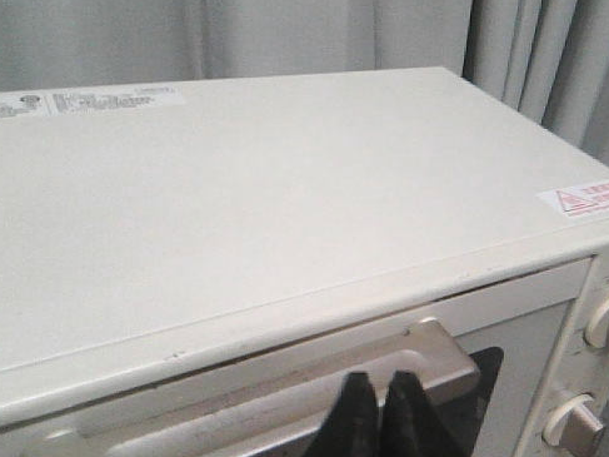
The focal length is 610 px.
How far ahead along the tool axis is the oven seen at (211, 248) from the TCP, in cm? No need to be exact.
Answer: 11
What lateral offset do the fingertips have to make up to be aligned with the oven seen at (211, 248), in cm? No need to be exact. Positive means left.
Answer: +6
